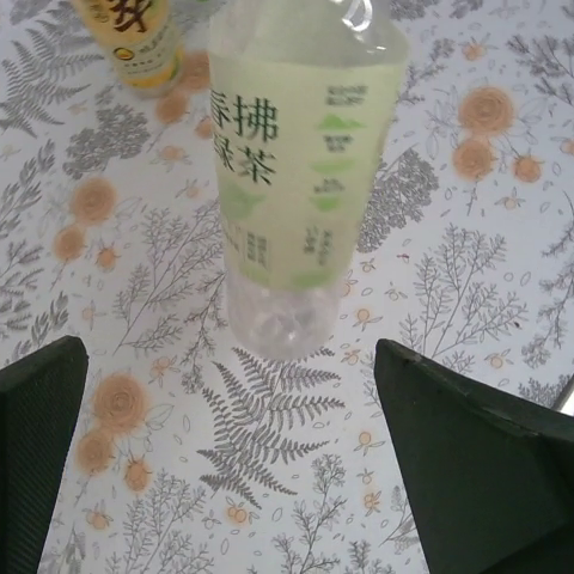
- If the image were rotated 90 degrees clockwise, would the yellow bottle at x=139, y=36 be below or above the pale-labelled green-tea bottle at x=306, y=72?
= above
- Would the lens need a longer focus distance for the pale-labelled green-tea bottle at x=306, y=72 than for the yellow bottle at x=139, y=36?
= no
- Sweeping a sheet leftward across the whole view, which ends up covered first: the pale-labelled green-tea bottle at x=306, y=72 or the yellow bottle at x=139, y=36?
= the pale-labelled green-tea bottle
